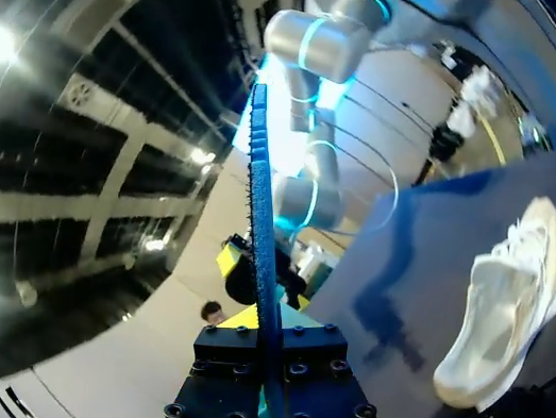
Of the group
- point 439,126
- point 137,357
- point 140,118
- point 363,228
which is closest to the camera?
point 363,228

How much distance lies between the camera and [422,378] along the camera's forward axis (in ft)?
0.75

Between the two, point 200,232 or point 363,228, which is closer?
point 363,228

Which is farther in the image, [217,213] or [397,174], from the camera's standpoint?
[217,213]

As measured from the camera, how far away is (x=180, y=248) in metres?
6.41

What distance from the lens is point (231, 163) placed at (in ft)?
7.37

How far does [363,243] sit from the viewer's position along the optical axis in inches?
34.84

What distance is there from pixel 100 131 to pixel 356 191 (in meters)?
4.14

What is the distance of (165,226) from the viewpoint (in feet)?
19.44

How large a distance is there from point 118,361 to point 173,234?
215.45 inches

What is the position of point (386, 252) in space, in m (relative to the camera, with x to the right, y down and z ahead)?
(0.348, 0.136, 0.651)

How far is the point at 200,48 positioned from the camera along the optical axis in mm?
3592

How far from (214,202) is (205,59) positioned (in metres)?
3.65

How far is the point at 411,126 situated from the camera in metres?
1.98

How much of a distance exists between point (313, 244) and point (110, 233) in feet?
15.12

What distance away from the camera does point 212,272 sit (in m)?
2.60

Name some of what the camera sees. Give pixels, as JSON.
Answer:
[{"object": "insole", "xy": [260, 224]}, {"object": "shoe", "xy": [507, 303]}]

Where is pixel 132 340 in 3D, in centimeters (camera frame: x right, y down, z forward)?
(-145.3, 130.8, 161.0)
